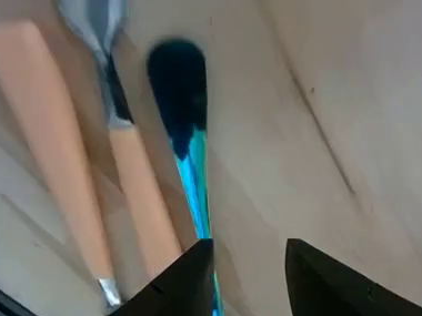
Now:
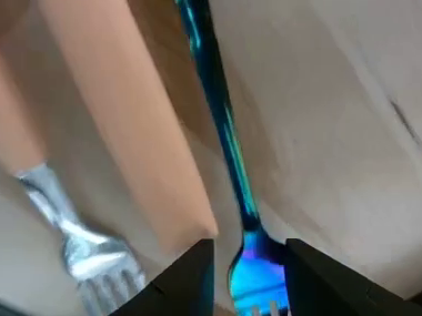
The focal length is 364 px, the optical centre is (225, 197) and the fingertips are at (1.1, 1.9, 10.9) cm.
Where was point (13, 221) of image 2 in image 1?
[89, 297]
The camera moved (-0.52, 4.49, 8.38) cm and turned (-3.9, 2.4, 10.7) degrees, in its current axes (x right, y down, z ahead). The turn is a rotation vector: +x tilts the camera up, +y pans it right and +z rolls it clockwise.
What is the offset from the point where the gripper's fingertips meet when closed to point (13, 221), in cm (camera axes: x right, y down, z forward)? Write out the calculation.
Match in image 1: (89, 297)
Lens distortion: small
Corrected for the turn = (89, 297) rotated by (3.9, -2.4, -10.7) degrees = (93, 297)
Disparity in x = 93 − 13 = 80 px
Pixels from centre = 93 − 225 = -132 px
Depth = (focal length × move right − pixels from centre × move ahead) / disparity = (364 × (-0.52) − (-132) × 8.38) / 80 = (-189.28 − (-1106.16)) / 80 = 916.88 / 80 = 11.5 cm
Right of the camera = (x − centre x) × depth / focal length = (13 − 225) × 11.5 / 364 = -6.7 cm
Down from the camera = (y − centre y) × depth / focal length = (221 − 197) × 11.5 / 364 = 0.8 cm
From the fingertips = (right, down, depth) − fingertips = (-6.7, 0.8, 11.5) − (1.1, 1.9, 10.9) = (-7.8, -1.1, 0.6) cm
Between the fingers? no
